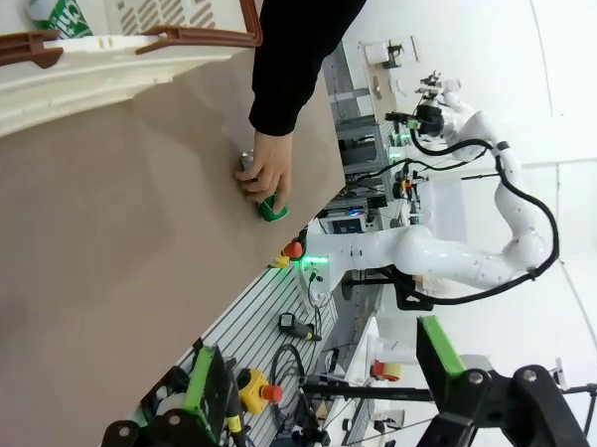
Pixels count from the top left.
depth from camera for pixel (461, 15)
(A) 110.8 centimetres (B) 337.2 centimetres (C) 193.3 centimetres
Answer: B
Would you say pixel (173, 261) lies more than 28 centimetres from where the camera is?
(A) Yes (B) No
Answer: A
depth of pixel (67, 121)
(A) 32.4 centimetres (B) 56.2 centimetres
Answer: A
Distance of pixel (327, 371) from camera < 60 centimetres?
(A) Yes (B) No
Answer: B
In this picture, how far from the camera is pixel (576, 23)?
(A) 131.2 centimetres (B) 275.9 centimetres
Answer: B
